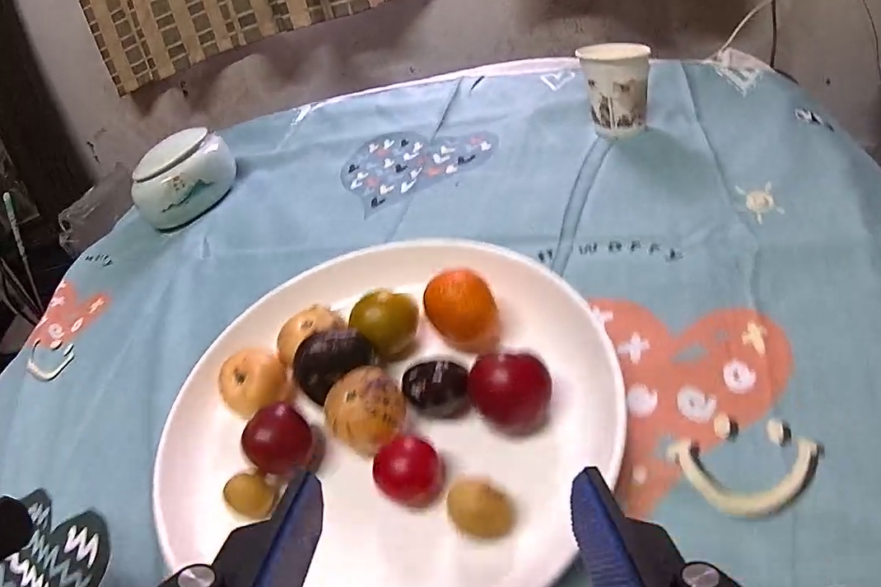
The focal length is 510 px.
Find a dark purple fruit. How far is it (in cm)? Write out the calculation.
Position in the image: (330, 359)
Edge pixels: (297, 384), (362, 335)
Apparent span = sqrt((362 - 297)**2 + (384 - 335)**2) = 81 px
Real span ~ 4.4 cm
Depth = focal length * real span / apparent span = 510 * 4.4 / 81 = 27.7 cm
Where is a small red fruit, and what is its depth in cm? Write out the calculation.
Position in the image: (407, 468)
Edge pixels: (384, 446), (437, 498)
Apparent span = sqrt((437 - 384)**2 + (498 - 446)**2) = 74 px
Real span ~ 3.4 cm
Depth = focal length * real span / apparent span = 510 * 3.4 / 74 = 23.4 cm
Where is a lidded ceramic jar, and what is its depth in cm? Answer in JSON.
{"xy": [184, 179], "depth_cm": 49.1}
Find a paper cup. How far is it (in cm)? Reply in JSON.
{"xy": [616, 89], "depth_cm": 39.8}
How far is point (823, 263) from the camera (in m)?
0.26
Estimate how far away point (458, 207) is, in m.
0.41
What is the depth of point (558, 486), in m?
0.22
